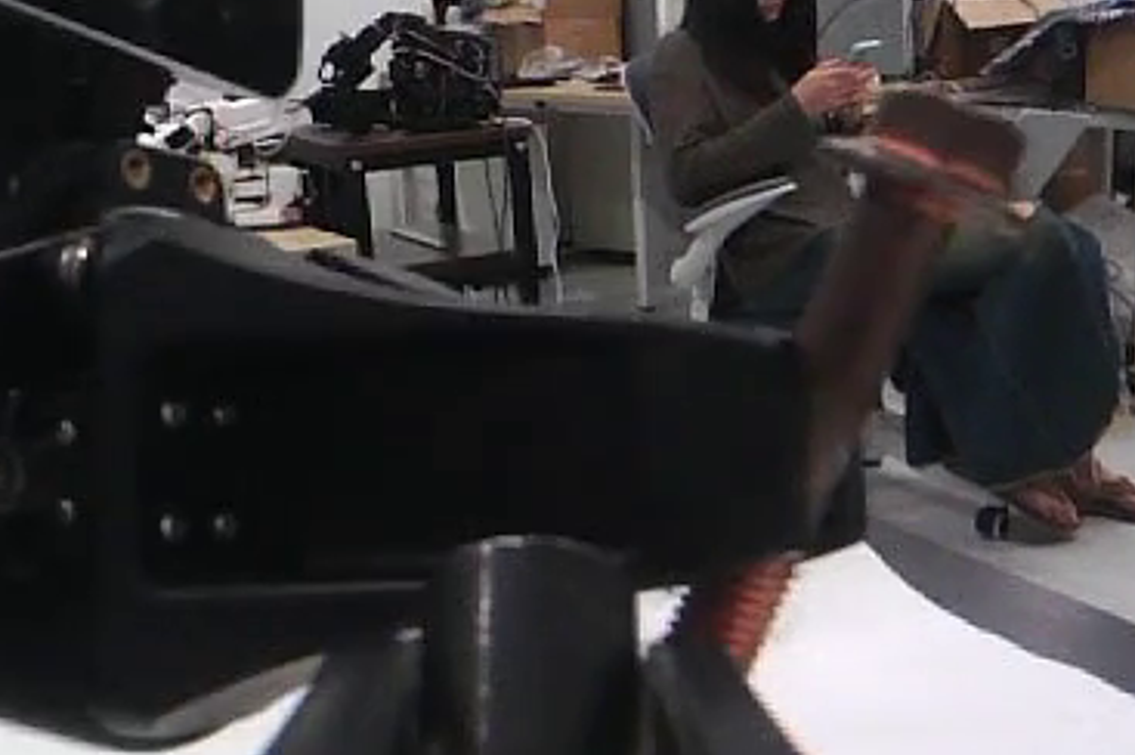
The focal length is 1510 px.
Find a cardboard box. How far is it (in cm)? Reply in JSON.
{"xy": [582, 1], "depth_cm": 515.4}
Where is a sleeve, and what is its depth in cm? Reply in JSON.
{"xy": [722, 156], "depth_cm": 303.0}
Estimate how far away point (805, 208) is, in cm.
294.9
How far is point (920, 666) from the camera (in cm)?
66.3
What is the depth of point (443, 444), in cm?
15.8
